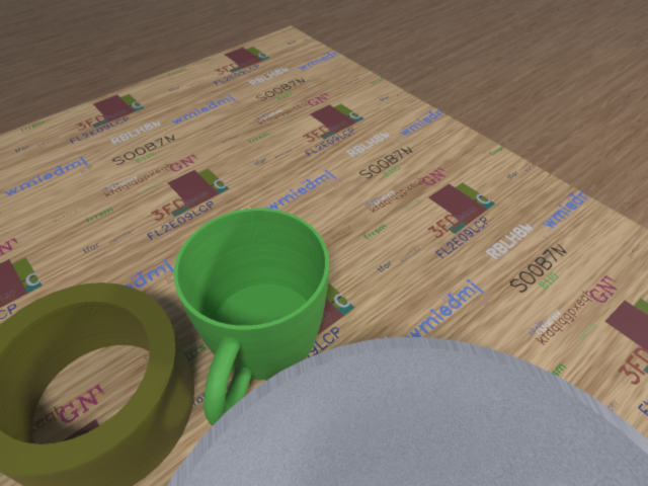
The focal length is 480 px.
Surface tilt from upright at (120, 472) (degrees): 0
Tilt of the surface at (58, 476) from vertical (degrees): 1
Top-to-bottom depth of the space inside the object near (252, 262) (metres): 0.063
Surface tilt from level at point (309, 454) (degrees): 59
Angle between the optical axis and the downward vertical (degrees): 41
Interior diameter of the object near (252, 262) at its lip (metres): 0.077
